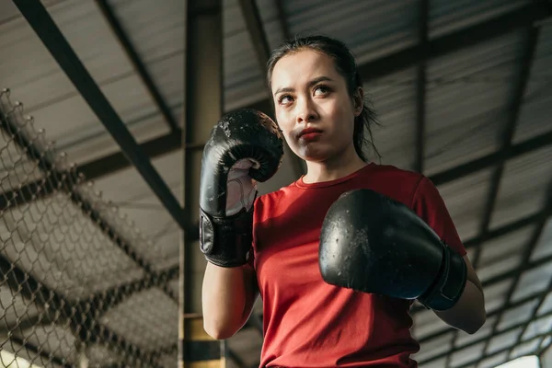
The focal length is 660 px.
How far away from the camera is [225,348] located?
3.14 metres

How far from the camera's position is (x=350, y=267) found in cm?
105

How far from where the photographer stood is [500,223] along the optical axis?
10648 mm

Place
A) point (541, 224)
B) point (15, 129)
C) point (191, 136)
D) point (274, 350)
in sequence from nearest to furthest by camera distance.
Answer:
point (274, 350) < point (191, 136) < point (15, 129) < point (541, 224)

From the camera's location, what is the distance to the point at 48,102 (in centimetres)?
523

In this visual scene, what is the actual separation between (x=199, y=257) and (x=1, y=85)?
8.30ft

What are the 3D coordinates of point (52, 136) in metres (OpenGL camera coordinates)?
(-1.87, 0.40, -5.59)

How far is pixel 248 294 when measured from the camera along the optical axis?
4.46 feet

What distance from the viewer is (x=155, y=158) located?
6051 millimetres

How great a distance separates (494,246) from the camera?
11.4 m

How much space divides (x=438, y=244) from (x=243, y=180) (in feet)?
1.34

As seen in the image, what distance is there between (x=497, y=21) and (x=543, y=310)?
11.8m

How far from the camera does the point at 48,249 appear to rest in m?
6.86

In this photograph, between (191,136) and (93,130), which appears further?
(93,130)

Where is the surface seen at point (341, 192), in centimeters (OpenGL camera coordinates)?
(13, -2, -130)

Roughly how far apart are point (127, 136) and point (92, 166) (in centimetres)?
250

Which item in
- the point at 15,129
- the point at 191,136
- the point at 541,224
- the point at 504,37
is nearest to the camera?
the point at 191,136

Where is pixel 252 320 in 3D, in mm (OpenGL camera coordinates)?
(-145, -842, -4098)

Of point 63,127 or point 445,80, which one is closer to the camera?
point 63,127

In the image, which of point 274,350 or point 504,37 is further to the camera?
point 504,37

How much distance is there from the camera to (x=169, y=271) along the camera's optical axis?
6.92 metres

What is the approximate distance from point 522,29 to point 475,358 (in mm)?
13712

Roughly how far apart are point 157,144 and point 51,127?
3.15 ft
